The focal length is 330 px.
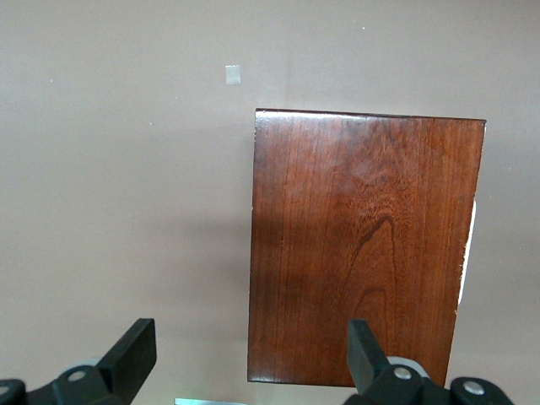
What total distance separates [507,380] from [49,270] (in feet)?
3.027

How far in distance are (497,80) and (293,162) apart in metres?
0.428

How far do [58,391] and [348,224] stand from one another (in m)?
0.324

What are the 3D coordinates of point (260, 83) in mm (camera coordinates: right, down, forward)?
(-21, -210, 556)

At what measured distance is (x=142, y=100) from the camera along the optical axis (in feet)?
1.854

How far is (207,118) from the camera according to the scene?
56.8cm

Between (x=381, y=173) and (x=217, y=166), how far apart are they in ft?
1.015

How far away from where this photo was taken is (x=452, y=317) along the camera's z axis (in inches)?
15.72

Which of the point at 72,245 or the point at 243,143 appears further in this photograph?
the point at 72,245

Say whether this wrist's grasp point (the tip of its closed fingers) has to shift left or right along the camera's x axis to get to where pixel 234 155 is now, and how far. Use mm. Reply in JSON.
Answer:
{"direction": "left", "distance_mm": 58}

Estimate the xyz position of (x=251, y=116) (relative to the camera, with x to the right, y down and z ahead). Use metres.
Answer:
(-0.036, -0.155, 0.566)

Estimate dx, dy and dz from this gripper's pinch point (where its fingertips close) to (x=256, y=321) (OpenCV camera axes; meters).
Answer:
(-0.009, 0.082, 0.244)

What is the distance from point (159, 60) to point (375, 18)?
0.366 m

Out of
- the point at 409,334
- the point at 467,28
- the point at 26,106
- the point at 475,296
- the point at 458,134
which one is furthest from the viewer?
the point at 475,296

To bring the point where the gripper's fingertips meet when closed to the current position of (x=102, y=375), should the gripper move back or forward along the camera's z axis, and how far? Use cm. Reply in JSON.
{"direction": "back", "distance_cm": 5.0}

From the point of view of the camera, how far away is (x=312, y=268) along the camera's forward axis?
393 millimetres

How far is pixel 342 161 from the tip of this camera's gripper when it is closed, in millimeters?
250

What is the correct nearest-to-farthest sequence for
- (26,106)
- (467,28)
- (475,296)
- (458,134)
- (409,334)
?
(458,134)
(409,334)
(467,28)
(26,106)
(475,296)

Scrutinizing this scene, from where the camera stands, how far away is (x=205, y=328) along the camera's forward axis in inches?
25.16

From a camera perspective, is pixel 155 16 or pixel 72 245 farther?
pixel 72 245

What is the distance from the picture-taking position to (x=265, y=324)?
408mm

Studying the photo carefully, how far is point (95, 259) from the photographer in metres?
0.619

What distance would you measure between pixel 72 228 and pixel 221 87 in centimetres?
38.2

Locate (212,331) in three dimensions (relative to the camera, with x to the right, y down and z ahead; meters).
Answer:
(-0.119, 0.245, 0.640)

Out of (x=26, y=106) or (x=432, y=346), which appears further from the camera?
(x=26, y=106)

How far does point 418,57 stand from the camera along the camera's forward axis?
1.781 feet

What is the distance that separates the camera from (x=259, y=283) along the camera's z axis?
0.399 m
